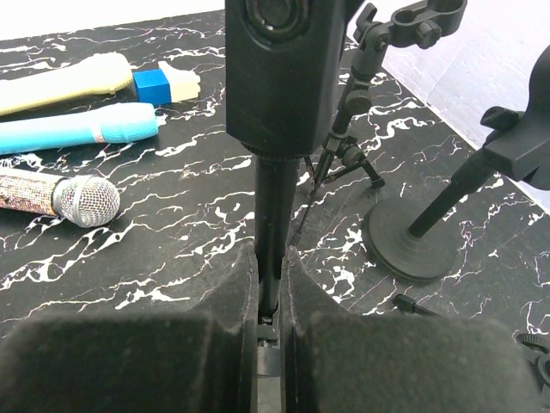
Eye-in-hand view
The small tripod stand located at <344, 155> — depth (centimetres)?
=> roughly 33.8 centimetres
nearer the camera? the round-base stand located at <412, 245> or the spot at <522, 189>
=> the round-base stand located at <412, 245>
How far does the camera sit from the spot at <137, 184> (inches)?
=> roughly 14.9 inches
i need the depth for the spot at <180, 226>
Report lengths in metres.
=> roughly 0.358 metres
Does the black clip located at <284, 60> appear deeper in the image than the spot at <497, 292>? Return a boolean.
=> false
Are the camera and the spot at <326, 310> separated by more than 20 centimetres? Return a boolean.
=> false
